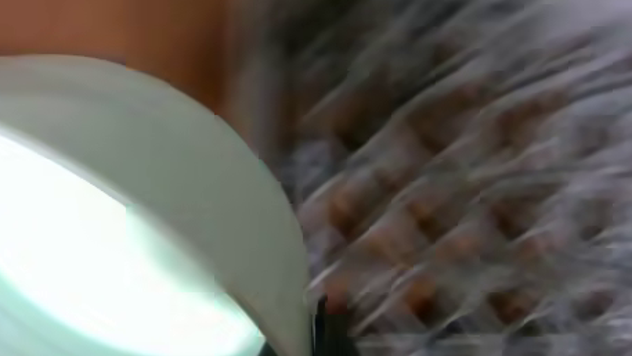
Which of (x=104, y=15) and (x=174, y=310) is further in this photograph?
(x=104, y=15)

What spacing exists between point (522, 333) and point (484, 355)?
28 millimetres

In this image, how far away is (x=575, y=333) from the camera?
0.289 meters

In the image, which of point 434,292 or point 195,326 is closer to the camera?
point 195,326

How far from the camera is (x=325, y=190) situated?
10.70 inches

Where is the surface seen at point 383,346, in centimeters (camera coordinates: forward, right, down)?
(27.2, 4.1, 10.2)

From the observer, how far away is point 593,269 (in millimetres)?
296

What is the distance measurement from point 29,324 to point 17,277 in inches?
0.60

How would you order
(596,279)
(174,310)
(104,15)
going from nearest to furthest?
(174,310), (104,15), (596,279)

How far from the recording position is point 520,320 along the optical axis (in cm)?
28.5

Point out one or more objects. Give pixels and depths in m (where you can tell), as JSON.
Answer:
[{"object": "bowl", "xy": [68, 243], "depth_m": 0.131}, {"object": "rack", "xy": [524, 146]}]

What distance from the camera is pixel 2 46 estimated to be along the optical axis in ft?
0.839

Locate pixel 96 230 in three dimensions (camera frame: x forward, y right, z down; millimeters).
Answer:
(129, -65, 15)

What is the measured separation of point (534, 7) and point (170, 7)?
0.217 metres

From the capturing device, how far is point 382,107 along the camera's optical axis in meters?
0.281

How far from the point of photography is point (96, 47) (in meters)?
0.265

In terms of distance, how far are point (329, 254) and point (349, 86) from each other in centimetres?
10.2

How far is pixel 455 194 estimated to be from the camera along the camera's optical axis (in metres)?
0.285
